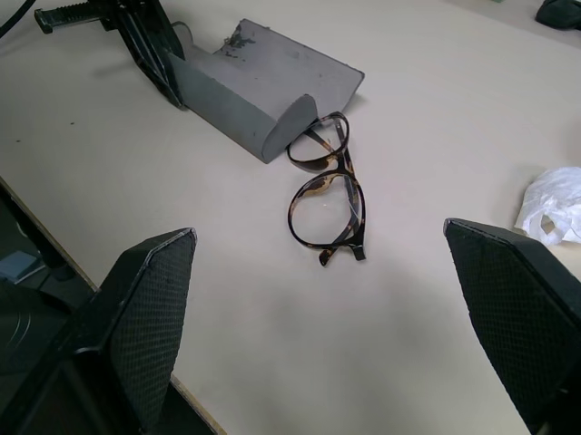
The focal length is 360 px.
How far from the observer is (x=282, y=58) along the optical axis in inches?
13.24

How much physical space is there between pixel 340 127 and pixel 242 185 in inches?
3.87

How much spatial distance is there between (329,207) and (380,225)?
0.03 metres

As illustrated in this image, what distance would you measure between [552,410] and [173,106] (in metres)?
0.29

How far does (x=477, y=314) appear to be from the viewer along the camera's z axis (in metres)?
0.09

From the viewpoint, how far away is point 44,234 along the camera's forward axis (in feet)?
0.66

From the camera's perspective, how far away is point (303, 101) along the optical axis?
26.2 cm

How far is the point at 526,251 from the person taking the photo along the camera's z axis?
0.07 meters

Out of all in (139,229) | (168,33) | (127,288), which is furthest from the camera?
(168,33)

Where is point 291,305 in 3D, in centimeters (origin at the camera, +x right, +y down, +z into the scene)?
(0.3, 4.6, 18.6)

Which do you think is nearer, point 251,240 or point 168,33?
point 251,240

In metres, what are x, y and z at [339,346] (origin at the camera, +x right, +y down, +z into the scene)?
(0.024, 0.060, 0.168)

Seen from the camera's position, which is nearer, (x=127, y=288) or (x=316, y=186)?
(x=127, y=288)

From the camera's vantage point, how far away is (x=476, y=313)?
86mm

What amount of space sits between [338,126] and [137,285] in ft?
0.81

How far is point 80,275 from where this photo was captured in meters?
0.19

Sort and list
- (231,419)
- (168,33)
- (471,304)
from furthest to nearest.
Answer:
(168,33)
(231,419)
(471,304)

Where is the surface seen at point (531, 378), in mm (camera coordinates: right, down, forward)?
(46, 30, 67)

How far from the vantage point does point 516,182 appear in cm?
26.4

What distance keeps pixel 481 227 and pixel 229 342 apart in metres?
0.12

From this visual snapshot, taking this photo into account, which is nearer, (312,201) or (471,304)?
(471,304)

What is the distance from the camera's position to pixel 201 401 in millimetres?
157

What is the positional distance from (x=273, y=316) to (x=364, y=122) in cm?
18.4
